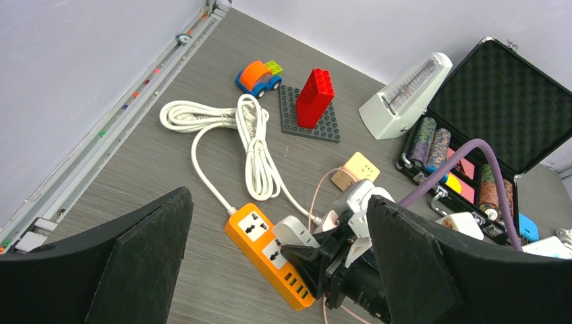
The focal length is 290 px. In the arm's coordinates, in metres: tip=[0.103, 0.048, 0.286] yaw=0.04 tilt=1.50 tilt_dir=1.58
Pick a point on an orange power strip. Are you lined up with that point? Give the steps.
Orange power strip: pixel (249, 226)
Going straight down, the gripper lands at: (202, 299)
Gap right in the picture ≈ 0.045 m
Gap up in the picture ≈ 0.092 m
Picture right, in the arm's axes = (cos(yaw), sin(yaw)) = (cos(0.04), sin(0.04)) = (0.999, 0.040)
Picture up, in the arm's axes = (-sin(yaw), cos(yaw)) = (-0.040, 0.999)
Move = gap right * picture right + gap up * picture up = 0.045 * (0.999, 0.040) + 0.092 * (-0.040, 0.999) = (0.041, 0.094) m
New position = tip + move = (0.103, 0.048) + (0.041, 0.094) = (0.144, 0.142) m
Length of the move = sqrt(0.041^2 + 0.094^2) = 0.103 m
Lined up (within 0.02 m)? 0.103 >= 0.02, so no
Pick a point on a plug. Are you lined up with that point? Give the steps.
Plug: pixel (358, 165)
Going straight down, the gripper lands at: (202, 299)
Gap right in the picture ≈ 0.226 m
Gap up in the picture ≈ 0.223 m
Picture right, in the arm's axes = (cos(yaw), sin(yaw)) = (cos(0.04), sin(0.04)) = (0.999, 0.040)
Picture up, in the arm's axes = (-sin(yaw), cos(yaw)) = (-0.040, 0.999)
Move = gap right * picture right + gap up * picture up = 0.226 * (0.999, 0.040) + 0.223 * (-0.040, 0.999) = (0.217, 0.232) m
New position = tip + move = (0.103, 0.048) + (0.217, 0.232) = (0.320, 0.280) m
Length of the move = sqrt(0.217^2 + 0.232^2) = 0.318 m
Lined up (within 0.02 m)? 0.318 >= 0.02, so no
